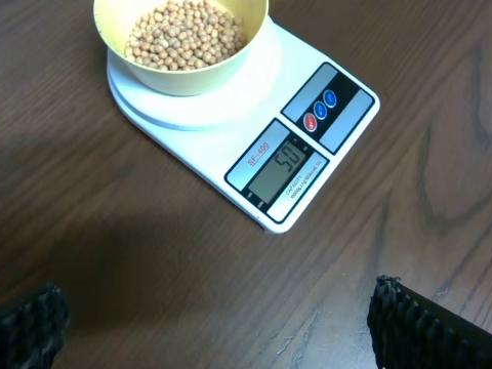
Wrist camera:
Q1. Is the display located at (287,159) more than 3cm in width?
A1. no

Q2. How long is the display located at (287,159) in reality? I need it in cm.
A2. ~5.1cm

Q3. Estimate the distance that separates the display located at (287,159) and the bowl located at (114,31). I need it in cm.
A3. ~15.8cm

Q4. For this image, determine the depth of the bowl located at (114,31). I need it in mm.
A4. ~238mm

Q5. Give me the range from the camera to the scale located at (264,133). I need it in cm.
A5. ~26.0cm

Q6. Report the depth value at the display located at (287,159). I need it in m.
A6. ~0.256m

